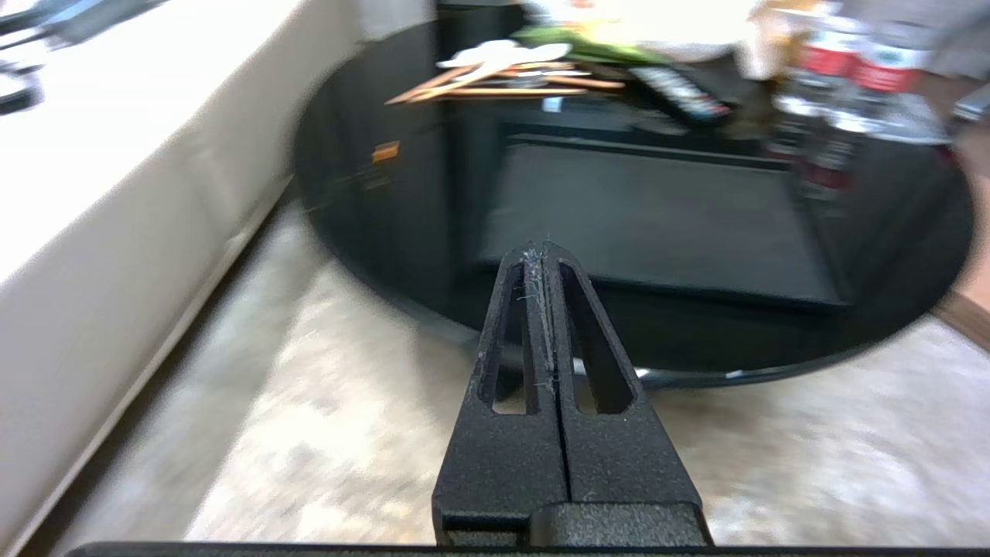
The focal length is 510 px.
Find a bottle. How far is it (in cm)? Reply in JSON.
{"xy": [895, 55], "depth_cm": 64.7}
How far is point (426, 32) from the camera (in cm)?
96.6
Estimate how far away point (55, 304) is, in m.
0.65
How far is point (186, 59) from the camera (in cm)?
96.6
